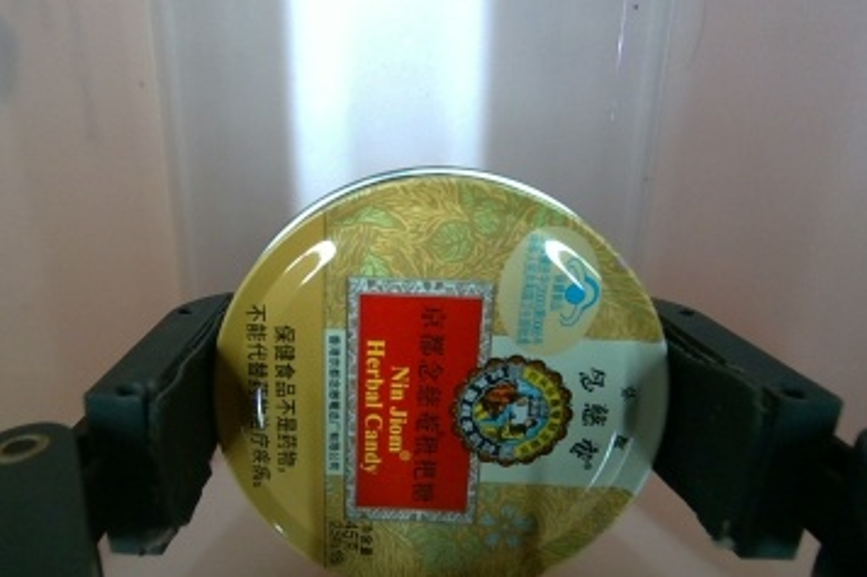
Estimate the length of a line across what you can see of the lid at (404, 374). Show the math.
True span: about 6.2 cm
Edges: (217, 374), (663, 374)
Apparent span = 663 - 217 = 446 px
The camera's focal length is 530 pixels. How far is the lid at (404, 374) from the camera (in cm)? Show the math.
Depth = focal length * true span / apparent span = 530 * 6.2 / 446 = 7.4 cm
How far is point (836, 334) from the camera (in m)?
0.170
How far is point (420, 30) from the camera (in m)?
0.146
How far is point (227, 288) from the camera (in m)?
0.167
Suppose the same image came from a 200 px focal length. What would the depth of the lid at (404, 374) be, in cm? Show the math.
Depth = focal length * true span / apparent span = 200 * 6.2 / 446 = 2.8 cm
